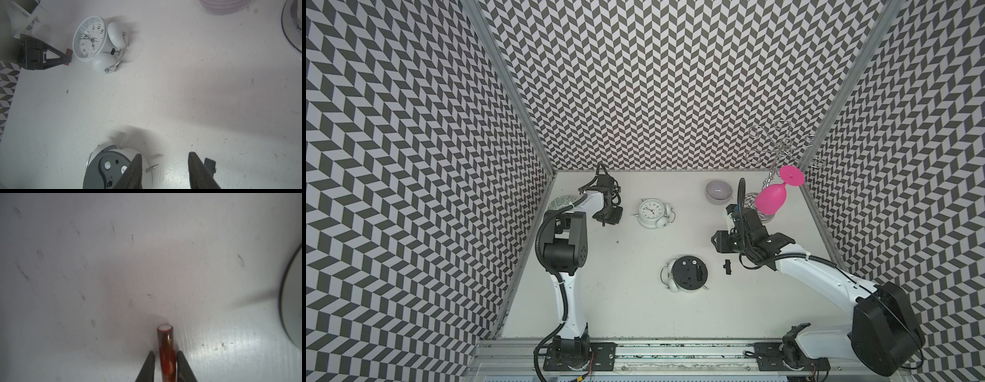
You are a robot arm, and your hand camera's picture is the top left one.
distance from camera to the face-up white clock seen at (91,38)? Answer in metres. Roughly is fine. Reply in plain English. Relative to the camera, the face-up white clock seen at (91,38) sits at a depth of 0.24m.
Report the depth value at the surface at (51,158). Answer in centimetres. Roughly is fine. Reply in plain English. Measured from the camera, the surface at (51,158) is 29cm away.
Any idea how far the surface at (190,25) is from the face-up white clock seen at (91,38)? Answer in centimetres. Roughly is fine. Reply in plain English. A straight line from the surface at (190,25) to the face-up white clock seen at (91,38) would be 22cm long.
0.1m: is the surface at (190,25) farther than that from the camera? yes
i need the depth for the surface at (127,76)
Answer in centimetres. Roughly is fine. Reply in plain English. The z-distance from the camera to the surface at (127,76) is 25cm.
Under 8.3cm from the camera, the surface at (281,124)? no
